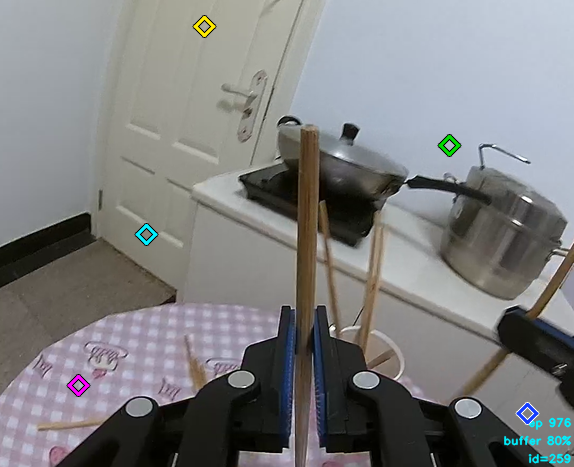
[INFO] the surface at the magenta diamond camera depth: 27.5 centimeters
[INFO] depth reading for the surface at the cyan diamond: 146.0 centimeters
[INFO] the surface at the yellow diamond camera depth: 103.1 centimeters
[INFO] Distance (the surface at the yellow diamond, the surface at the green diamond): 95.5 centimeters
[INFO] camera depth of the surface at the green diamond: 85.8 centimeters
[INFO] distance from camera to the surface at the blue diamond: 49.1 centimeters
